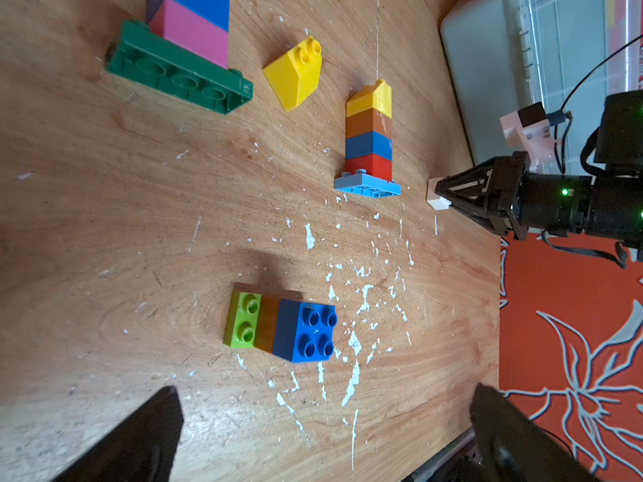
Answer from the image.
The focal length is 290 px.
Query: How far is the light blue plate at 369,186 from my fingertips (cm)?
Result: Approx. 18.4 centimeters
